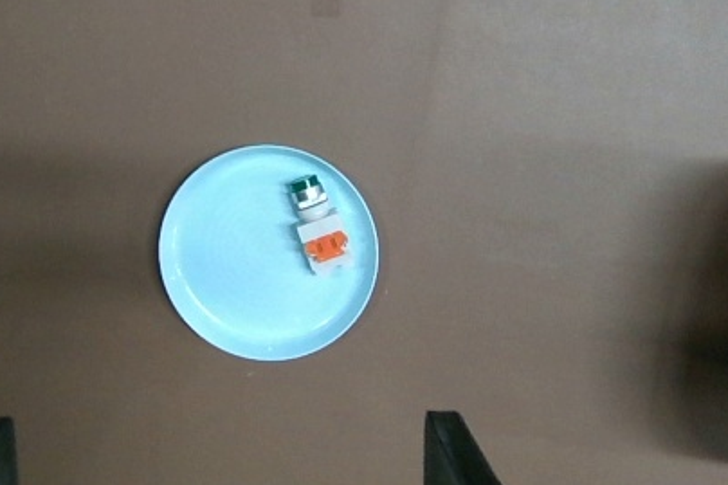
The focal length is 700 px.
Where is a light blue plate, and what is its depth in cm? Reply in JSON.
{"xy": [240, 283], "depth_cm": 60.0}
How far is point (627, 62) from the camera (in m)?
0.558
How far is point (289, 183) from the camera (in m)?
0.585
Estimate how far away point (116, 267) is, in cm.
60.8
